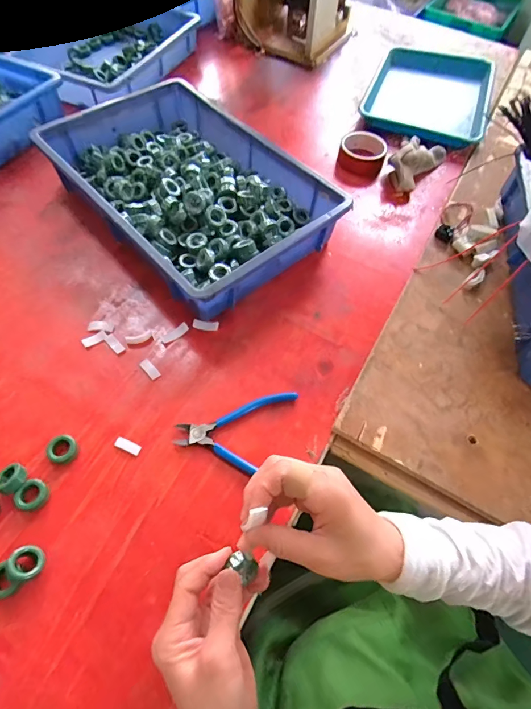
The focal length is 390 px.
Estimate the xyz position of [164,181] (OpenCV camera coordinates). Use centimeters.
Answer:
(-15.1, -25.9, 57.7)

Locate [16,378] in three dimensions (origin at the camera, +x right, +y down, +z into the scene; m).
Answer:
(-0.306, 0.030, 0.474)

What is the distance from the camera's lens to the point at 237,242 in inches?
21.75

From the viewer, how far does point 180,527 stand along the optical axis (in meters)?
0.402

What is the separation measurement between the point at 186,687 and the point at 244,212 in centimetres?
55.3

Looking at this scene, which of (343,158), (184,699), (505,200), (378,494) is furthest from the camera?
(343,158)

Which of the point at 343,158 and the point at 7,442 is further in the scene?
the point at 343,158

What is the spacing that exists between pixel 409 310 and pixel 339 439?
0.219m

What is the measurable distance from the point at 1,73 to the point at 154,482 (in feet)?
2.788

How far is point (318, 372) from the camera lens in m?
0.506

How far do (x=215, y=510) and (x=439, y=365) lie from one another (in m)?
0.336

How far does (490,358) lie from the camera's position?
0.514 meters

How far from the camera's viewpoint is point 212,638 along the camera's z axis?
0.904ft

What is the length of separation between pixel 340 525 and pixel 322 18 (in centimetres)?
106.3

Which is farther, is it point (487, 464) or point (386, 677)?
point (487, 464)

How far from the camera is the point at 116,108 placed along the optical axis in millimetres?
670

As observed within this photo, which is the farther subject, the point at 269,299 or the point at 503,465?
the point at 269,299

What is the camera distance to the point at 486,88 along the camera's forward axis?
2.794 ft

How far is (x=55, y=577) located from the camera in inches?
14.64

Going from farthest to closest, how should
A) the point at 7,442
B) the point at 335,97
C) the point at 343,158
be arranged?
the point at 335,97, the point at 343,158, the point at 7,442

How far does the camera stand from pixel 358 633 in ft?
1.321

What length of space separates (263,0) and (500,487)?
3.912ft

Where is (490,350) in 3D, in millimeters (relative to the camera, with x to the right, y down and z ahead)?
(304, -6, 521)
